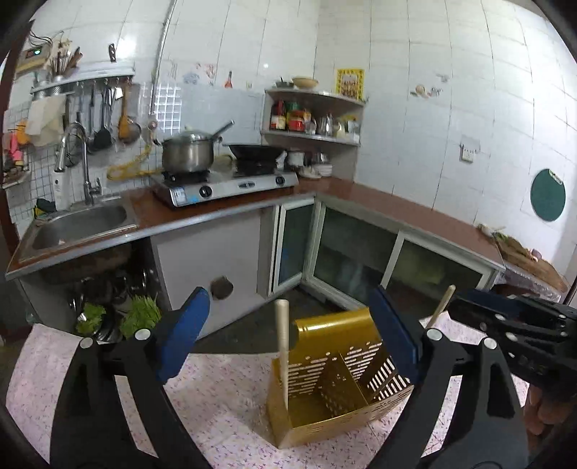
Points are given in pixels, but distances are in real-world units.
What is the Euclidean distance between pixel (278, 208) and pixel (389, 219)?
54.5 centimetres
How far are pixel (434, 183) and pixel (181, 230) from each other?
151.7 centimetres
If I'm looking through this camera, how far away is pixel (389, 219)?
99.8 centimetres
dist pixel (250, 100) to pixel (403, 55)?
120.3 centimetres
If I'm looking through this camera, how far away is pixel (434, 183)?
125.8 centimetres
